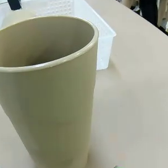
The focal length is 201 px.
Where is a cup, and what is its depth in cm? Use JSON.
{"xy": [45, 96], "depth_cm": 12.2}
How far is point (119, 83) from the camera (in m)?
0.329
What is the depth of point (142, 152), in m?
0.234
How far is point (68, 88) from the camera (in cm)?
12.2
